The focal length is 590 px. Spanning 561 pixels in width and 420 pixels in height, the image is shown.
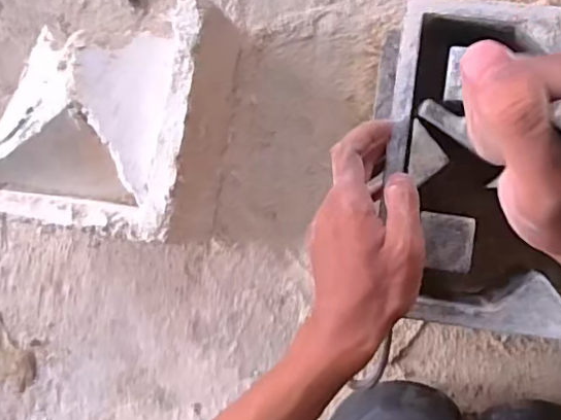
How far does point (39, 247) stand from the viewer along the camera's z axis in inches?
23.49

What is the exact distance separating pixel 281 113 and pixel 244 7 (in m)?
0.106

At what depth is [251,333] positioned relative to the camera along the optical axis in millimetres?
561

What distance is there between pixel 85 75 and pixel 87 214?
114 millimetres

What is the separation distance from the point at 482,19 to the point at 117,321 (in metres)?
0.420

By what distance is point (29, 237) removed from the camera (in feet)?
1.967

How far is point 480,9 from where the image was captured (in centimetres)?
39.1

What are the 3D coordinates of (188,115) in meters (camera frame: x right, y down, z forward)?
(-0.069, -0.074, 0.465)

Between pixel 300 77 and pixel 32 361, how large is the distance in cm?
37.0

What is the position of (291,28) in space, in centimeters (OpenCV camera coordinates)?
(1.2, -17.3, 54.9)

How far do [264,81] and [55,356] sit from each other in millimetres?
326

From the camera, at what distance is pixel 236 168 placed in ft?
1.845

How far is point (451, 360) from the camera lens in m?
0.532

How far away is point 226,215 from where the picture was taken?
56.0 cm

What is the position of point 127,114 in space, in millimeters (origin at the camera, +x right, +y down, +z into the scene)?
(-123, -80, 498)

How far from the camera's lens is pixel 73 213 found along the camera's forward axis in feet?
1.589

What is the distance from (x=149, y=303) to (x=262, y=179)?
0.156 meters

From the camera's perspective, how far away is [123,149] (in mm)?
484
